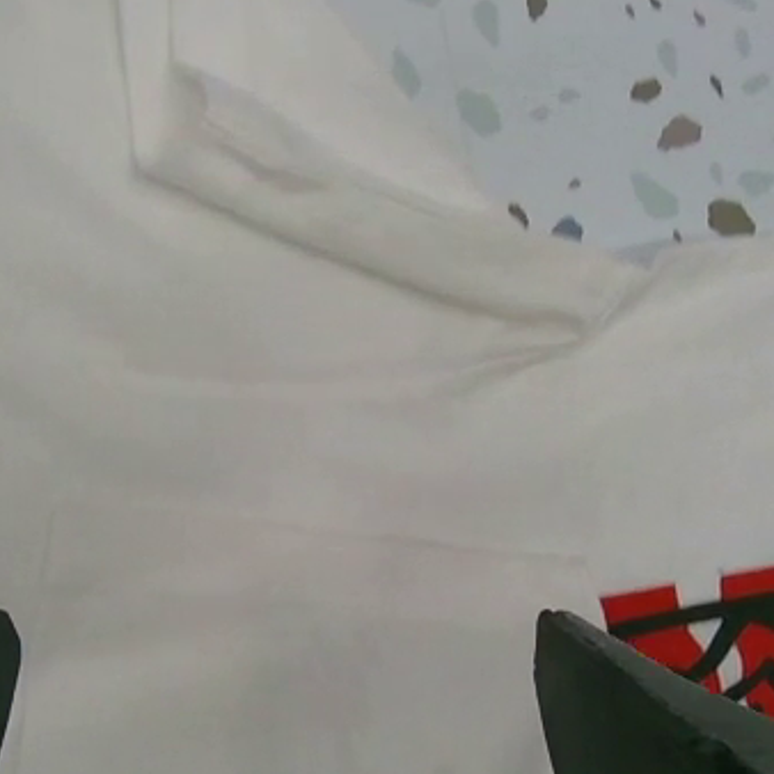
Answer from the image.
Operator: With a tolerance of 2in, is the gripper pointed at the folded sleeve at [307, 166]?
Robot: yes
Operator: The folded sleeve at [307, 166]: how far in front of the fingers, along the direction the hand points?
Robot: 7.7in
